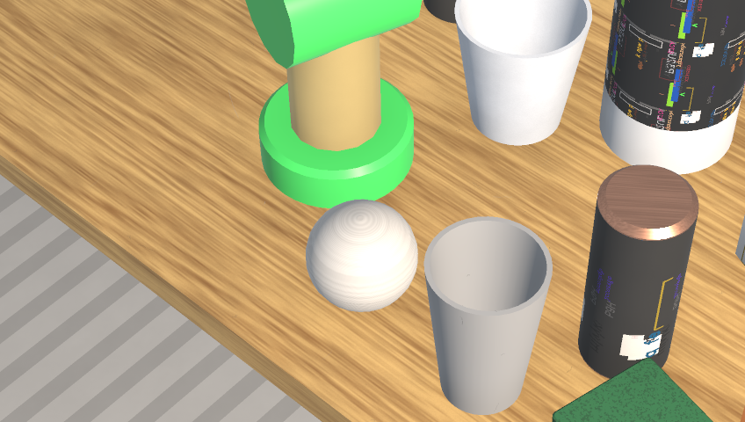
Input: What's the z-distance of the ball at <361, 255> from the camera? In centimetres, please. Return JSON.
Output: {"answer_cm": 89.5}
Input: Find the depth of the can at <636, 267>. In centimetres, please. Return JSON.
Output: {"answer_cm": 82.4}
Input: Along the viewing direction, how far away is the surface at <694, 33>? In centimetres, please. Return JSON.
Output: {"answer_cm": 92.1}
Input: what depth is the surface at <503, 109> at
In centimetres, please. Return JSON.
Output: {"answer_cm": 100.2}
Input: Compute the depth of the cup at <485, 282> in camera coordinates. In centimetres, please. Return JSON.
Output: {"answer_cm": 88.1}
